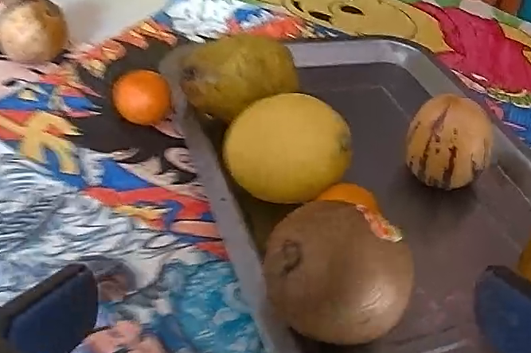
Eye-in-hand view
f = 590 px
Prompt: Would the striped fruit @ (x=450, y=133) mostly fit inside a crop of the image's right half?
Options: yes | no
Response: yes

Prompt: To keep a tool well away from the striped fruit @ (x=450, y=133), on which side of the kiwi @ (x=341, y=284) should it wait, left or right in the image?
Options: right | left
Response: left

